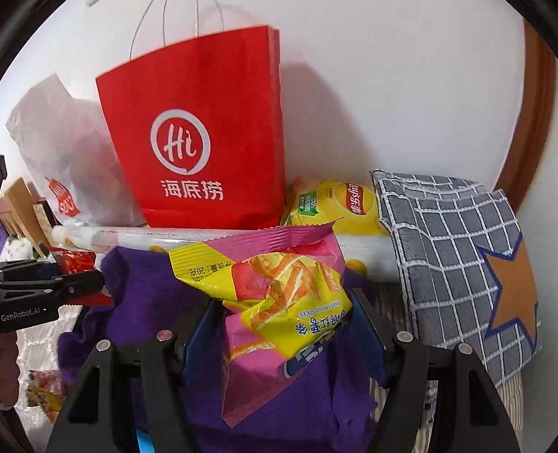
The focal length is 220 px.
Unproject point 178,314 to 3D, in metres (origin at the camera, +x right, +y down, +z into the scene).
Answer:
(-0.119, 0.102, 0.231)

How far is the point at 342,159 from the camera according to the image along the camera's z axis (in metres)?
0.342

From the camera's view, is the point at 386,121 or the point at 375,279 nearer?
the point at 375,279

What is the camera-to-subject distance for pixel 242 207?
277 millimetres

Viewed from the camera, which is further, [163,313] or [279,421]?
[163,313]

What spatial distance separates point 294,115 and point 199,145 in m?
0.156

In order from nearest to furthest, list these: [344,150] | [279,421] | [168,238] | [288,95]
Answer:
[279,421] < [168,238] < [288,95] < [344,150]

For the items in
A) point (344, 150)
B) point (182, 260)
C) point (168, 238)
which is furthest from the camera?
point (344, 150)

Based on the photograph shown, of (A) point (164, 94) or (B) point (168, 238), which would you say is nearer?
(A) point (164, 94)

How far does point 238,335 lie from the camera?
0.081 metres

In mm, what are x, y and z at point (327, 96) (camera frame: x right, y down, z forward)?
(68, -188, 279)

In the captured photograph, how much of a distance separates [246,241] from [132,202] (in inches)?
13.04

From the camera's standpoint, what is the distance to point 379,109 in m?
0.278

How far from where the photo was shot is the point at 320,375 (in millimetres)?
176

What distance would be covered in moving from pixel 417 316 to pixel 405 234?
0.280 feet

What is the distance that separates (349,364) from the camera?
0.547 feet

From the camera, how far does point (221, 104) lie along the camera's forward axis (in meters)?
0.190

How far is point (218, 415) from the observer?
0.149 meters

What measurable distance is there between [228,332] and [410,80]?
0.368m

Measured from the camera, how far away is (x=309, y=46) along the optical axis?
0.756ft

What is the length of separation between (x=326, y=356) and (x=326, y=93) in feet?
1.080

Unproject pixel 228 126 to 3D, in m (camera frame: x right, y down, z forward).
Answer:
(-0.051, -0.101, 0.207)

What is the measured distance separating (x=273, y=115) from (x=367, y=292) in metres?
0.211
